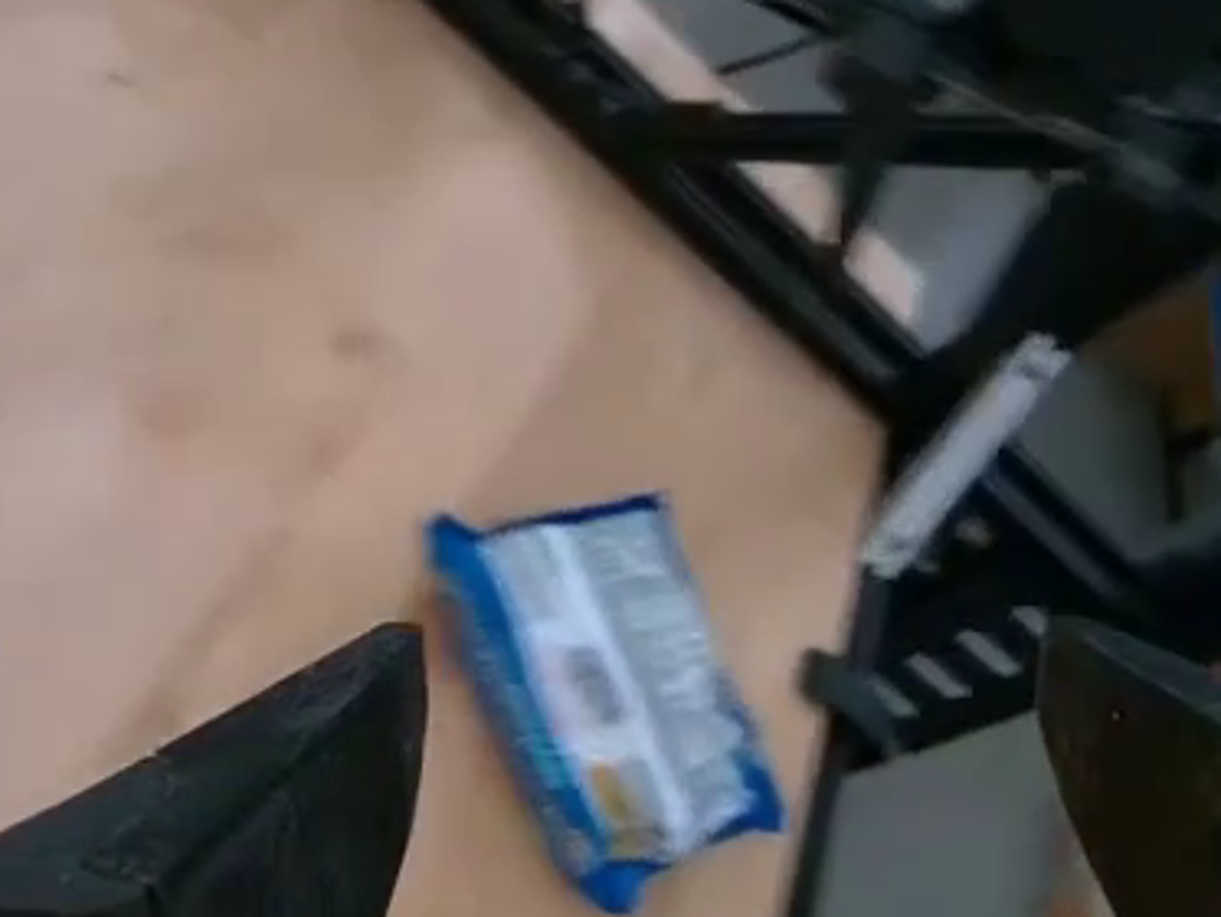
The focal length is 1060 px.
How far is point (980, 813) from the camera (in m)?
1.787
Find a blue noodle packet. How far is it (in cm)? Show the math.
Position in the image: (620, 722)
Edges: (537, 516), (676, 863)
Span in pixels = sqrt((676 - 537)**2 + (863 - 516)**2) = 374 px
Physical span ~ 12.8 cm
Depth = focal length * physical span / span in pixels = 1060 * 12.8 / 374 = 36.3 cm
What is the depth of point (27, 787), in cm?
27.0
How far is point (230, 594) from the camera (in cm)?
32.9
